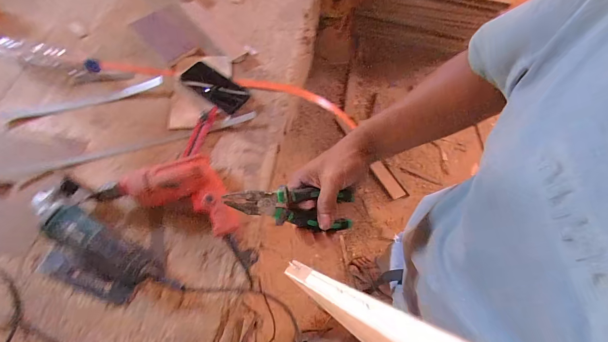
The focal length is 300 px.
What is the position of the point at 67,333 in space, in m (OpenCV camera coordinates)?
(-0.388, 0.266, 0.494)

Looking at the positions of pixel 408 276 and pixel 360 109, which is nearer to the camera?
pixel 408 276

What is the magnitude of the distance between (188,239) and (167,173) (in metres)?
0.129

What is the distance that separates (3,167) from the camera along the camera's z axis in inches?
24.36

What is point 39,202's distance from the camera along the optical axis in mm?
533

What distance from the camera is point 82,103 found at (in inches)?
27.32

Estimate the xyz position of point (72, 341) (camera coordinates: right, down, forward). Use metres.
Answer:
(-0.376, 0.277, 0.489)

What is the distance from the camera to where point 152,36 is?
747 mm

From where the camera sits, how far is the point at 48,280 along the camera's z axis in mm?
525

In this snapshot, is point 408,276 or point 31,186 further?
point 31,186

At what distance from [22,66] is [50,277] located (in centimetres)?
53.7

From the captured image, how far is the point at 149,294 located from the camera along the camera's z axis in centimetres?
51.7

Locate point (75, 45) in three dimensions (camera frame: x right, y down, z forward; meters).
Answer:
(-0.596, -0.327, 0.785)

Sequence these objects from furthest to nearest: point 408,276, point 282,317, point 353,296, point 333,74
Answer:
point 333,74 → point 282,317 → point 408,276 → point 353,296

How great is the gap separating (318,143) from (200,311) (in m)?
1.238

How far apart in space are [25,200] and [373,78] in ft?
5.443

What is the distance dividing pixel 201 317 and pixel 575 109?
548 mm

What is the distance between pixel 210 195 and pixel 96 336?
288mm

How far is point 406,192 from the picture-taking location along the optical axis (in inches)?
59.90

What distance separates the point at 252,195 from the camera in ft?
1.129

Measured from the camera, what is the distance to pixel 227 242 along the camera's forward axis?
0.558 meters

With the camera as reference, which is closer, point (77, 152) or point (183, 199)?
point (183, 199)

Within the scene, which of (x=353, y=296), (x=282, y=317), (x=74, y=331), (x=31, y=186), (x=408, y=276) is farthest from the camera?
(x=282, y=317)
